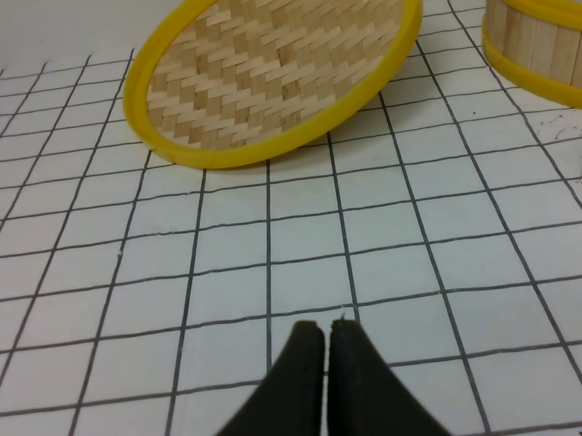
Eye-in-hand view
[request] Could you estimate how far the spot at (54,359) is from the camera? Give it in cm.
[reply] Maybe 29.8 centimeters.
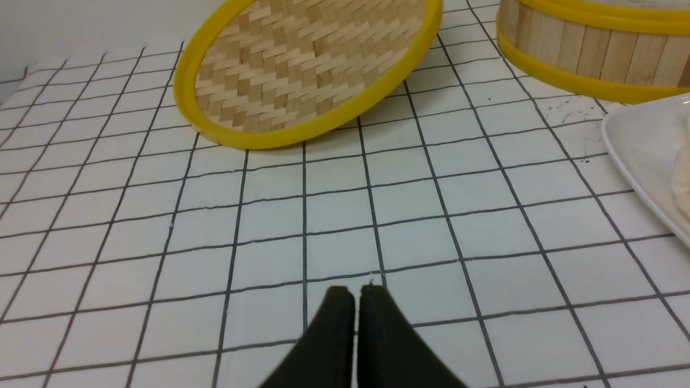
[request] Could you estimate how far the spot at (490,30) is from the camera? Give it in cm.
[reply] Maybe 51.0 centimeters.
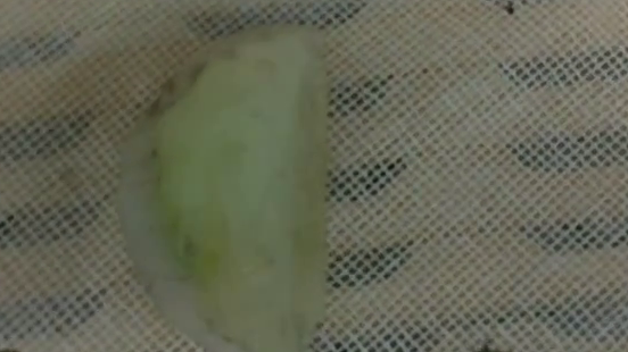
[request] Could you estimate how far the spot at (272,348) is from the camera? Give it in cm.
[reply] Maybe 15.3 centimeters.
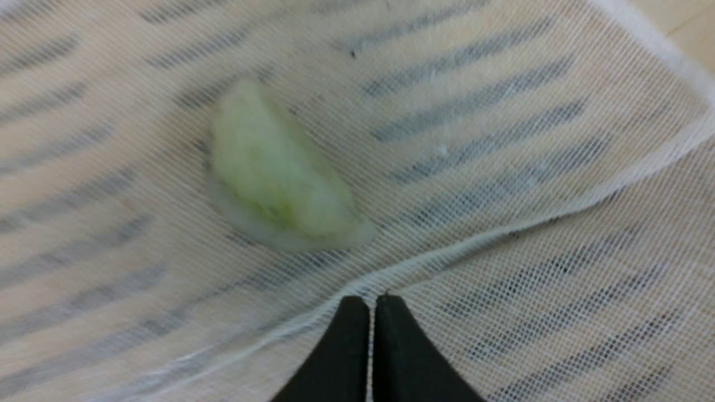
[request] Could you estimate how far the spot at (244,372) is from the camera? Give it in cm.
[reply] Maybe 13.1 centimeters.
